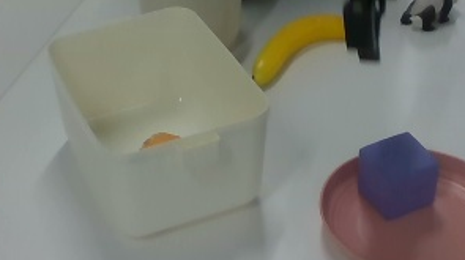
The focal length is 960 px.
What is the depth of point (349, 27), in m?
0.921
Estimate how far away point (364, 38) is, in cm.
93.6
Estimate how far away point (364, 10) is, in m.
0.899
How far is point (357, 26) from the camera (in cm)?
91.6
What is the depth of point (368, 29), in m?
0.914
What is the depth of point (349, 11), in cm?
90.7
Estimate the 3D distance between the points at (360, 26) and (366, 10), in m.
0.021
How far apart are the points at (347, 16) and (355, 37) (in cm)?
3.7
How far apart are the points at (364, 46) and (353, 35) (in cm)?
1.7
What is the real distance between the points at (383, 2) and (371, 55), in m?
0.060
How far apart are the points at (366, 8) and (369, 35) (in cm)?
3.2
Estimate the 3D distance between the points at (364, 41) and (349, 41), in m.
0.015
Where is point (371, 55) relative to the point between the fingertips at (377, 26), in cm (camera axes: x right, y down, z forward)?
-1.7, 3.3, -4.5
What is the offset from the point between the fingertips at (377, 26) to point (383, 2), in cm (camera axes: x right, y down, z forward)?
-1.2, -1.7, -7.8
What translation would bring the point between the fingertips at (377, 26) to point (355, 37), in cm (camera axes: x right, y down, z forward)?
-3.8, 1.6, -7.1
